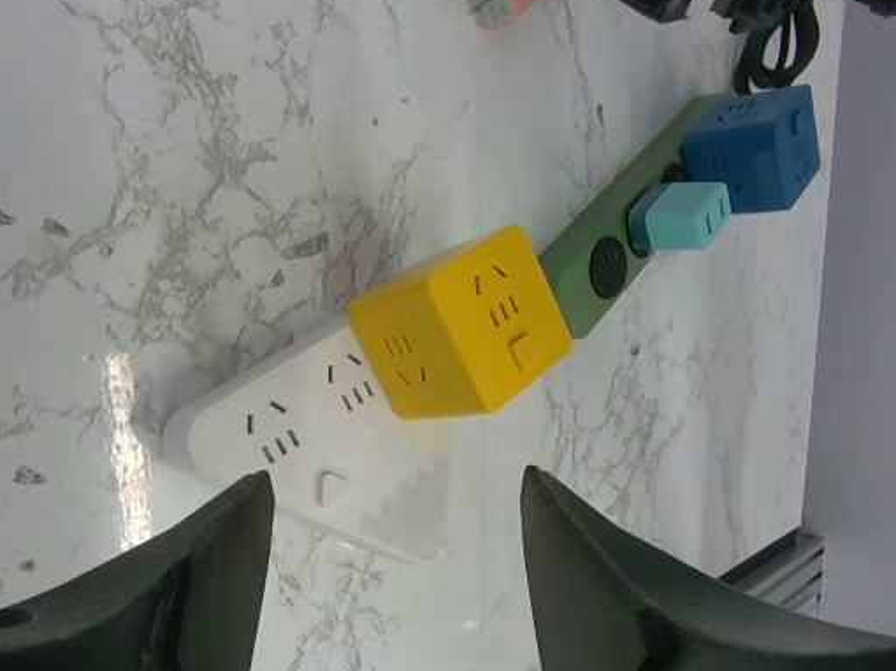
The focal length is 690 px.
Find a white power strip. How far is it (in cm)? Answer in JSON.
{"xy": [290, 443], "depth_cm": 27.9}
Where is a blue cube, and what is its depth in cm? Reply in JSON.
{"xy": [751, 146], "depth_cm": 41.7}
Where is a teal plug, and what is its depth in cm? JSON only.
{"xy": [680, 216], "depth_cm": 39.0}
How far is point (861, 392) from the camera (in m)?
0.76
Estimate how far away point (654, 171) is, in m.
0.44
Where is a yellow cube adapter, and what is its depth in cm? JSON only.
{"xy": [468, 320], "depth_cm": 25.9}
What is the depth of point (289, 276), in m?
0.31
